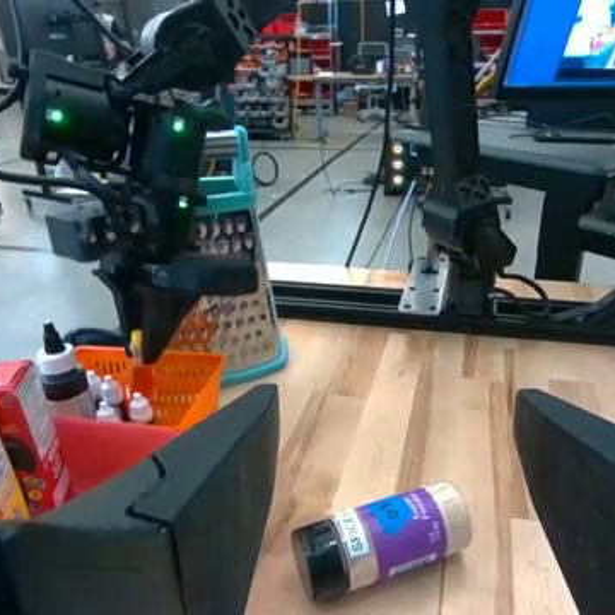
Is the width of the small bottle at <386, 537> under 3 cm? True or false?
False.
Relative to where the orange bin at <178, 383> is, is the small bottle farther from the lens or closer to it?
Closer.
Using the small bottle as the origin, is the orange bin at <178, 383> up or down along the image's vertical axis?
Up.
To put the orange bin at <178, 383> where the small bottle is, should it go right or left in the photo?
Right.
